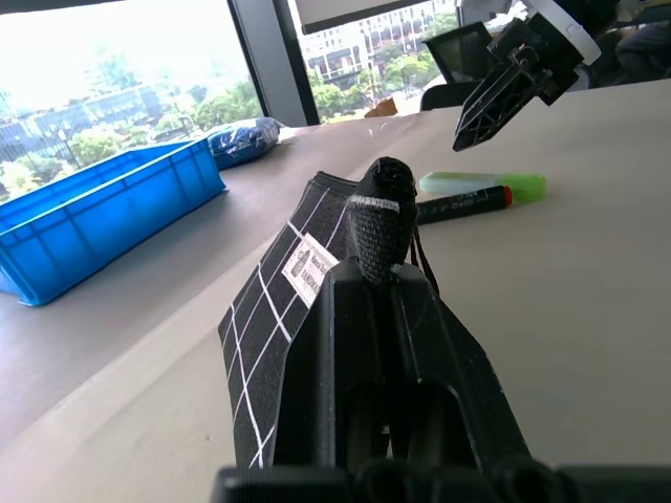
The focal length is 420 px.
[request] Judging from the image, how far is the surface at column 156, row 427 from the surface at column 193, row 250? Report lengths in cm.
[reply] 23.9 cm
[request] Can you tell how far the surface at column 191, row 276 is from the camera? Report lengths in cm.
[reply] 37.6 cm
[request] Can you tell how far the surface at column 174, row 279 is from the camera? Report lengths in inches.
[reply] 14.9 in
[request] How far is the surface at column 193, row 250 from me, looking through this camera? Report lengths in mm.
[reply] 431 mm
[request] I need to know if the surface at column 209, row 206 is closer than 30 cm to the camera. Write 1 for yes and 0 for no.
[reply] 0
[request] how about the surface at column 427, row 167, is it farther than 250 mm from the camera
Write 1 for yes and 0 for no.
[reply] 1
